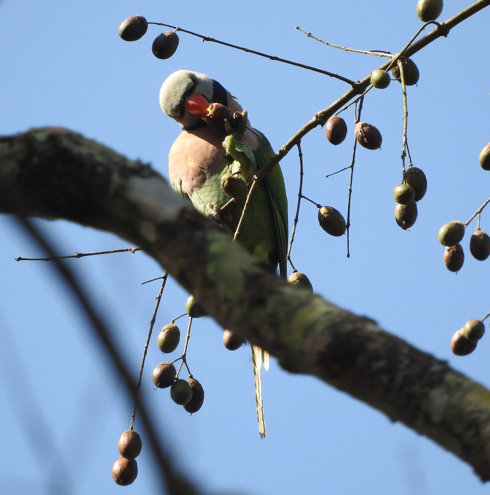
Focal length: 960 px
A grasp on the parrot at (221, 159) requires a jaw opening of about 93 mm.
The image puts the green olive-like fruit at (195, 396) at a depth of 691 mm.
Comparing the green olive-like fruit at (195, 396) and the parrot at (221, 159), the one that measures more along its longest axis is the parrot.
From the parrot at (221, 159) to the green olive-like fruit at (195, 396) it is 248 mm.
